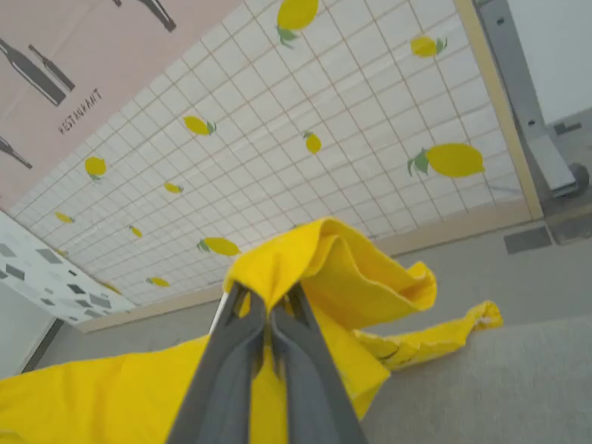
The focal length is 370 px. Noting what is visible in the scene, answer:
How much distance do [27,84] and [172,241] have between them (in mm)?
499

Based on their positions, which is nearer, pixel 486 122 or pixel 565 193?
pixel 486 122

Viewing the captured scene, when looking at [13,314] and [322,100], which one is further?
[13,314]

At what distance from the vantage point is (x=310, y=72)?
2.051ft

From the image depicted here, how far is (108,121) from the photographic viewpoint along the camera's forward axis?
756 millimetres

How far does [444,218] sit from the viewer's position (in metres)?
0.790

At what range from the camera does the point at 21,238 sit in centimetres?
112.9

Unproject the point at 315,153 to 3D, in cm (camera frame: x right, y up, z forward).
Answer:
(3.7, 13.2, 73.2)

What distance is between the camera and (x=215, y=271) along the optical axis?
107.3 cm

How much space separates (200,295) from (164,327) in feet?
0.766

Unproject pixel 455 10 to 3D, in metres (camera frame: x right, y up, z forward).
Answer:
(0.216, 0.288, 0.534)

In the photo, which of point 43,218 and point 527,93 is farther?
point 43,218

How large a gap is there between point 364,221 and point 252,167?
0.269m

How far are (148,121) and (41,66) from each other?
23.1cm

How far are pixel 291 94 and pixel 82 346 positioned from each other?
1561 millimetres

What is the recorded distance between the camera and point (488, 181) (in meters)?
0.714

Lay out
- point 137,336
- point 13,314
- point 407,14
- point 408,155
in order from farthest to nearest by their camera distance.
point 13,314 → point 137,336 → point 408,155 → point 407,14

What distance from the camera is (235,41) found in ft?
1.996

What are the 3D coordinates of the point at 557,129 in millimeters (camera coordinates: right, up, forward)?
(534, 188, 818)

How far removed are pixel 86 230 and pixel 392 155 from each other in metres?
0.873

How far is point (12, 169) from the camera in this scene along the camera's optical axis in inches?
35.67

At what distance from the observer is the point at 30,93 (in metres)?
0.732

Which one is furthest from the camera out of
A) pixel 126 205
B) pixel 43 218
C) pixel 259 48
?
pixel 43 218
